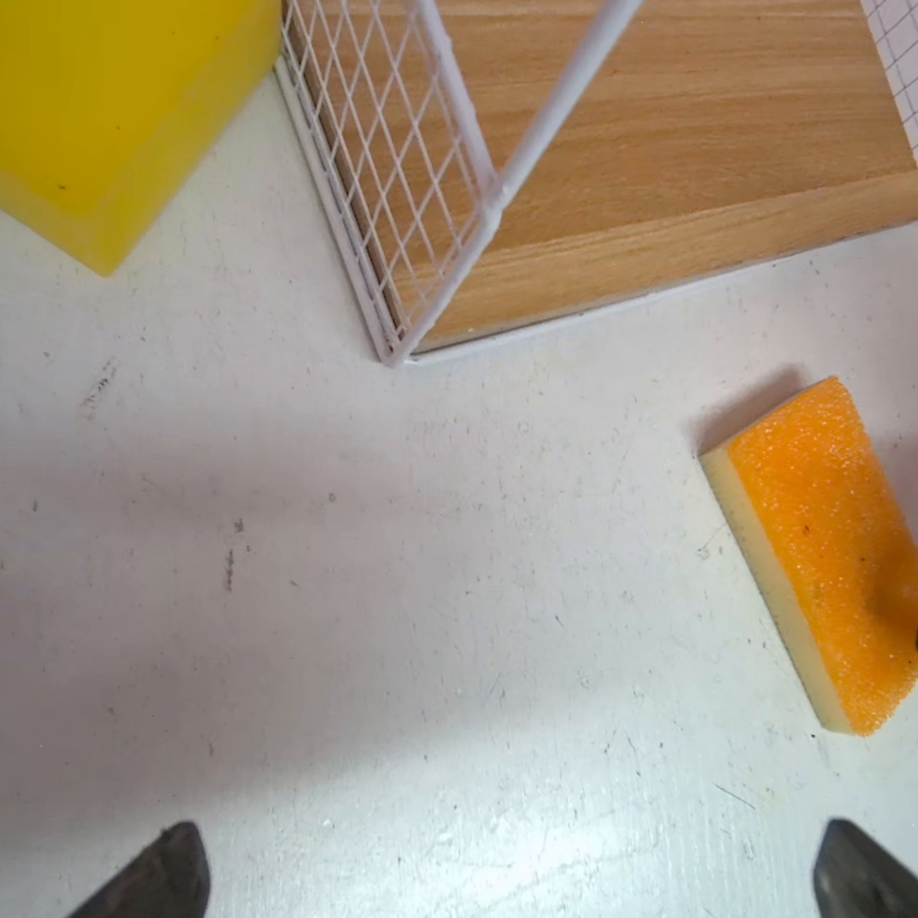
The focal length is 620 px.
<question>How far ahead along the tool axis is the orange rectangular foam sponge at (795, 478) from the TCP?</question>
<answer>15.1 centimetres.</answer>
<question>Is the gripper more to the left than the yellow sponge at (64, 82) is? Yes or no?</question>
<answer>No</answer>
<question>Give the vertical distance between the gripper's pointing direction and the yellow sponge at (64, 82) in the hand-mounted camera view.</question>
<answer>Approximately 10.6 centimetres up.</answer>
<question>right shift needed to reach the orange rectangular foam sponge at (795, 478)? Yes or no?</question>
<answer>Yes</answer>
